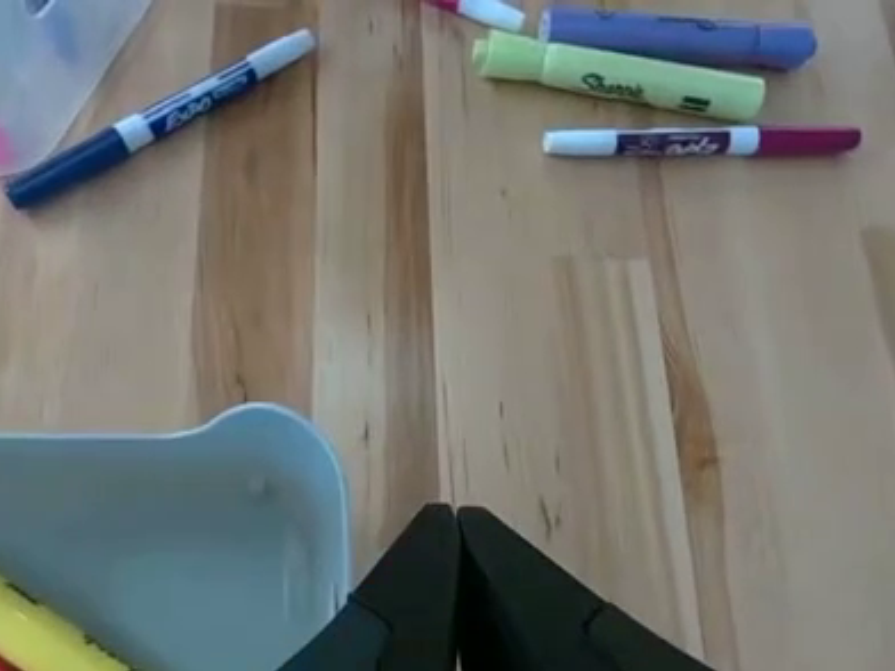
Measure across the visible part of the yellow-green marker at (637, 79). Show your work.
Real span ≈ 12.2 cm
Endpoints: (473, 51), (761, 101)
Span in pixels = √((761 − 473)² + (101 − 51)²) = 292 px
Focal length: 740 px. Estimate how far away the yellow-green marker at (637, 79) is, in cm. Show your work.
Distance from the camera = focal length × real span ÷ span in pixels = 740 × 12.2 ÷ 292 = 30.9 cm
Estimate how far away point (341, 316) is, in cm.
27.2
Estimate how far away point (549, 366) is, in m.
0.274
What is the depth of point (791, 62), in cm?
32.0
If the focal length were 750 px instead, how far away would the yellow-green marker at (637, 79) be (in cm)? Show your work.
Distance from the camera = focal length × real span ÷ span in pixels = 750 × 12.2 ÷ 292 = 31.3 cm
